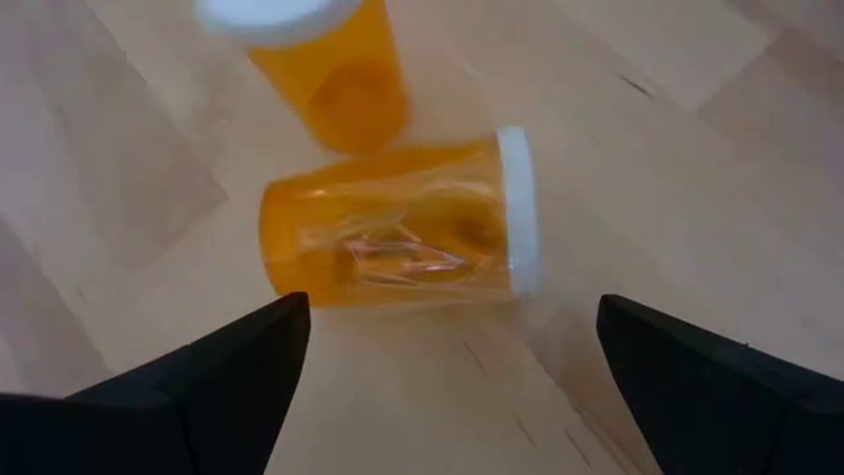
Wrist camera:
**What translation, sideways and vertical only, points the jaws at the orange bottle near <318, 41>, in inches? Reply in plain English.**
Shift 1.3 inches to the left and 2.6 inches up.

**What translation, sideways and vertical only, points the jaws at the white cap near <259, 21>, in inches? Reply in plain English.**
Shift 1.8 inches to the left and 2.7 inches up.

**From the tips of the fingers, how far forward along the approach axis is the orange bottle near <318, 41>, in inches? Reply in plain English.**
Approx. 0.4 inches.

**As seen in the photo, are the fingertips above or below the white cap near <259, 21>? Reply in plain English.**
In the photo, the fingertips are below the white cap near <259, 21>.

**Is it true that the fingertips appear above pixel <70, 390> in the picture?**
Yes.

